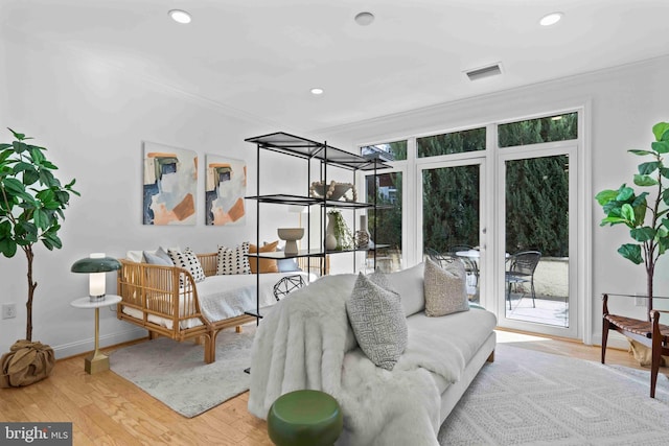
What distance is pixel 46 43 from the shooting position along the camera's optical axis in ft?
9.53

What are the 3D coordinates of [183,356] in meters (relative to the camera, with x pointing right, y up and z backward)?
(-1.31, -1.16, -3.04)

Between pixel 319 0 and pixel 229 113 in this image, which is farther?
pixel 229 113

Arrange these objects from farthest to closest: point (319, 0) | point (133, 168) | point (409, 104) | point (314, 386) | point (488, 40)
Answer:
point (409, 104)
point (133, 168)
point (488, 40)
point (319, 0)
point (314, 386)

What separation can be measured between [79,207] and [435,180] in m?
3.90

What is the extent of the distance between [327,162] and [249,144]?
2.06m

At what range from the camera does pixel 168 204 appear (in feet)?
12.4

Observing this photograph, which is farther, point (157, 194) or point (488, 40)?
point (157, 194)

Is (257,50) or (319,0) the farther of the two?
(257,50)

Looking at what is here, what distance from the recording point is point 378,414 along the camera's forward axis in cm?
151

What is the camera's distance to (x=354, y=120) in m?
5.02

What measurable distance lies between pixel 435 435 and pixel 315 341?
665 millimetres

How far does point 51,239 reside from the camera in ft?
8.43

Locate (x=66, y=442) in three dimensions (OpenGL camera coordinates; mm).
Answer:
(-1421, -1164, -1849)

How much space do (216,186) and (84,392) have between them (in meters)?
2.48

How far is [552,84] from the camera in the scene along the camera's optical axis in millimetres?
3650

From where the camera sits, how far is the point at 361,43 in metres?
2.90

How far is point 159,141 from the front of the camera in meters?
3.71

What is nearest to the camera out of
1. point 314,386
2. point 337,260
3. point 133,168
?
point 314,386

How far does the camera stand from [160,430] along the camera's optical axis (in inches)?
76.8

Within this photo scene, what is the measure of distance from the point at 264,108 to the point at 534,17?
9.85 feet

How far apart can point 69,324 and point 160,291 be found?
1.05 metres

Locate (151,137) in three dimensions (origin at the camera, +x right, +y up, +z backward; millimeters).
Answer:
(-1913, 894, -3637)
